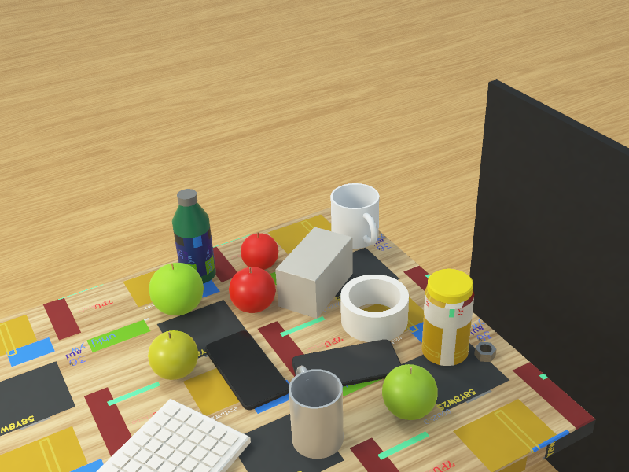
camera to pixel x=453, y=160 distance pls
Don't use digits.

One hundred eleven inches

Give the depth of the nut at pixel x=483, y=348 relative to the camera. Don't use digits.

Forty-four inches

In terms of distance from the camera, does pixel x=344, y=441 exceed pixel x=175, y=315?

No

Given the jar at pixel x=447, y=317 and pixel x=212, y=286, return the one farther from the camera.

Pixel x=212, y=286

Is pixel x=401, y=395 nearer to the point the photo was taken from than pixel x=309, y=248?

Yes

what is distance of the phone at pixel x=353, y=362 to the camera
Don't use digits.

Forty-three inches

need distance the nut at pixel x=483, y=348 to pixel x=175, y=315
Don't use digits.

Eighteen inches

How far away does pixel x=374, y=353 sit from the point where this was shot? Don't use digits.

Forty-four inches

